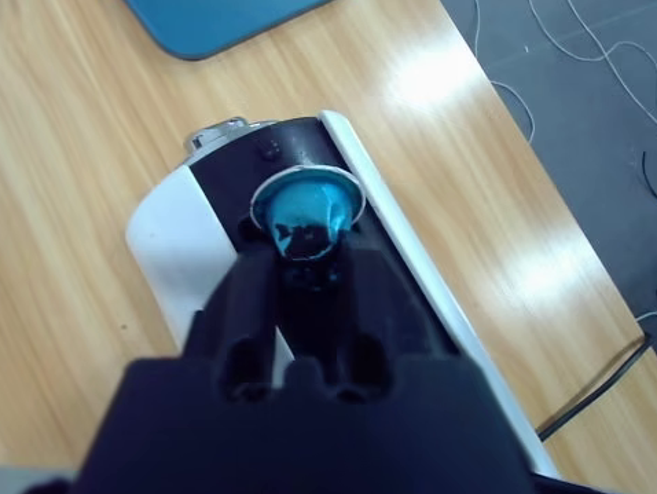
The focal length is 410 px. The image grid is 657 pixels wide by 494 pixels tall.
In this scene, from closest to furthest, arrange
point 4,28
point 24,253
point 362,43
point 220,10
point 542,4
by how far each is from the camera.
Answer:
point 24,253 < point 4,28 < point 220,10 < point 362,43 < point 542,4

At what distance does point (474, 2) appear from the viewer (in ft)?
5.34

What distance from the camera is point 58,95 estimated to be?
326 millimetres

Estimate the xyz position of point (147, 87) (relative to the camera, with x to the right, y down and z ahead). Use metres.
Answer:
(-0.157, -0.138, 0.352)

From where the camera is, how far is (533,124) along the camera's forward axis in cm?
155.8

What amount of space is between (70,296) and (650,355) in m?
0.56

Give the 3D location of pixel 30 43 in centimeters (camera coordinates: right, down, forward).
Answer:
(-24.7, -17.0, 33.1)

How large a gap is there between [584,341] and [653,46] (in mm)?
2126

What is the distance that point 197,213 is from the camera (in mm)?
121

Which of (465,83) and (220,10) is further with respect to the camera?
(465,83)

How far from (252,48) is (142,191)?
0.579 ft

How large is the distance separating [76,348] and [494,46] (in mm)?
1748

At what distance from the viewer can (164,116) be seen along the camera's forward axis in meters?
0.35

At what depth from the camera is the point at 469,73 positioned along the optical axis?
1.543 feet

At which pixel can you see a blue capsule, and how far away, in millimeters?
[305, 205], 112 millimeters

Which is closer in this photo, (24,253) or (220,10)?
(24,253)

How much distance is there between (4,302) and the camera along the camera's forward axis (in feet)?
0.91

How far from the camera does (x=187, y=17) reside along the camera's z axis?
37.9 cm
